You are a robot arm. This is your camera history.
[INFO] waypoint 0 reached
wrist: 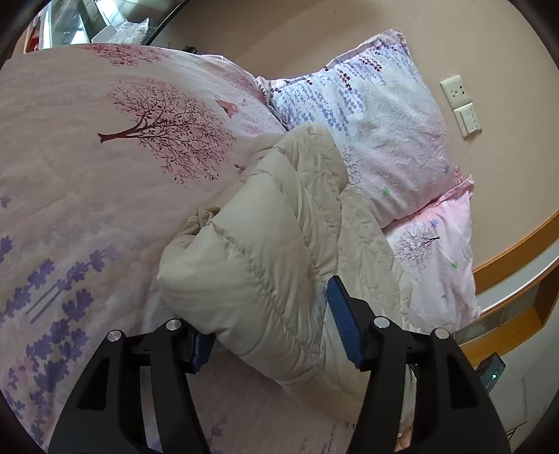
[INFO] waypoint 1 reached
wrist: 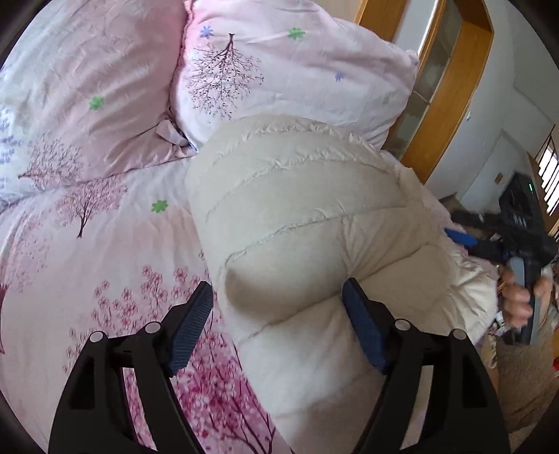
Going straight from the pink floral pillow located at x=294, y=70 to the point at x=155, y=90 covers 0.227 meters.
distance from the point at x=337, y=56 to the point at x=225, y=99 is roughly 0.206 meters
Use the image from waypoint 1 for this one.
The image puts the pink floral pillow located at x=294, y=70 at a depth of 0.285 meters.
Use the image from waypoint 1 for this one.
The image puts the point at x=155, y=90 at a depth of 0.245 meters.
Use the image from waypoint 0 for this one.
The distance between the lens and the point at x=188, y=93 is 0.186 meters.
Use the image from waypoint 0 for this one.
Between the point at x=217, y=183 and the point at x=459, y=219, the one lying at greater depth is the point at x=459, y=219.
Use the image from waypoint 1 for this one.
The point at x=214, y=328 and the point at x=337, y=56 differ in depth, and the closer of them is the point at x=214, y=328.
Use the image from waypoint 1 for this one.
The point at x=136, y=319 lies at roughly 0.134 meters from the camera.
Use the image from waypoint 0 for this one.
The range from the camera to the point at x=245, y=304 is 0.075 meters.
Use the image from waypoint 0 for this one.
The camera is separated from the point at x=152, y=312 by 0.088 meters.
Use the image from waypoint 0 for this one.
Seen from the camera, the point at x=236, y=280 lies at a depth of 0.075 meters.
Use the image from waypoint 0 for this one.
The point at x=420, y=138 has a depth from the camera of 0.376 meters.
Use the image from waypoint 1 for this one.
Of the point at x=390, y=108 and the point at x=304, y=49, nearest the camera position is the point at x=304, y=49.
